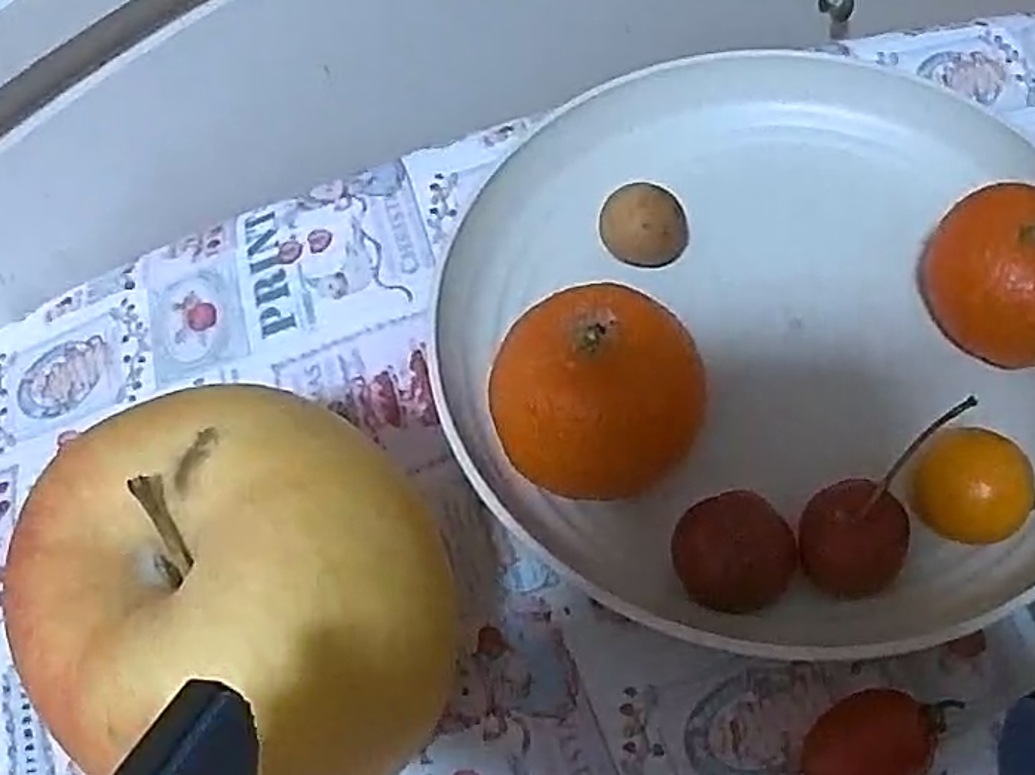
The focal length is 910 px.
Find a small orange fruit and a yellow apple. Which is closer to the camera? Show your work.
Small orange fruit: pixel (596, 394), depth ~ 19.9 cm
Yellow apple: pixel (233, 535), depth ~ 14.3 cm
Compare the depths: 14.3 < 19.9
Closer to the camera: yellow apple
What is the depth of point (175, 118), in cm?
28.0
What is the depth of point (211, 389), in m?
0.17
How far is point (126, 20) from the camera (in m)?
0.24
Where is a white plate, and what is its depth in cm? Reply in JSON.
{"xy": [818, 172], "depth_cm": 27.4}
